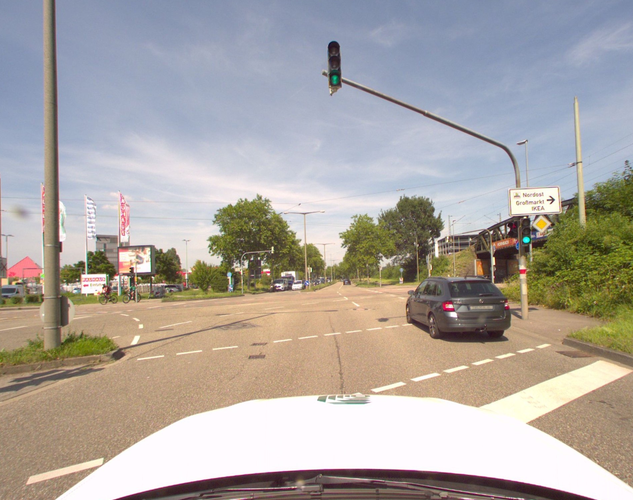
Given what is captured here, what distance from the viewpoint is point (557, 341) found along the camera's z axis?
6.54 m

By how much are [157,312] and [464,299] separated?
15199 millimetres

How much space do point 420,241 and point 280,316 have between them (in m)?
52.3

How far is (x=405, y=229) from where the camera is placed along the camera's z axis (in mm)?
60355

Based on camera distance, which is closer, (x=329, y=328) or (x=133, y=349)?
(x=133, y=349)

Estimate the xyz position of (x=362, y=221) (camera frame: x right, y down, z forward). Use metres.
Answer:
(7.91, -4.68, 54.44)

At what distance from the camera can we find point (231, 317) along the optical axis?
42.7 feet

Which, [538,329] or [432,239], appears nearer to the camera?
[538,329]

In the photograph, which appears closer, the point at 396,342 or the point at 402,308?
the point at 396,342

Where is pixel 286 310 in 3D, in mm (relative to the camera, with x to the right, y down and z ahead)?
(-1360, 2783, 14890)

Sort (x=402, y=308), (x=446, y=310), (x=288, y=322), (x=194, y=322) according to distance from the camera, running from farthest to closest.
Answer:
(x=402, y=308), (x=194, y=322), (x=288, y=322), (x=446, y=310)

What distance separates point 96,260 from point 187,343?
204ft

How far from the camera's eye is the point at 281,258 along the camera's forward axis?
65.8 meters

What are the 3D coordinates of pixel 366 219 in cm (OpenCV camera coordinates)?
(896, -523, 5677)

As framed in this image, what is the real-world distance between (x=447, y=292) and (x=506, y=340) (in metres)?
1.74

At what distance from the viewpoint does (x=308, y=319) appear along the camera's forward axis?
37.6 ft

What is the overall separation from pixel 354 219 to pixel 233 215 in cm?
2233

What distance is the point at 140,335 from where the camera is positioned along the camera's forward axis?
9.19m

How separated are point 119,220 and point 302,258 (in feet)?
144

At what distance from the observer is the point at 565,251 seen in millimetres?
13094

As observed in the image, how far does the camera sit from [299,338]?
7796mm

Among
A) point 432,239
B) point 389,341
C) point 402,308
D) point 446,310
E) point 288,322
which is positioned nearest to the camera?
point 446,310

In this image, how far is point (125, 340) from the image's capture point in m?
8.48
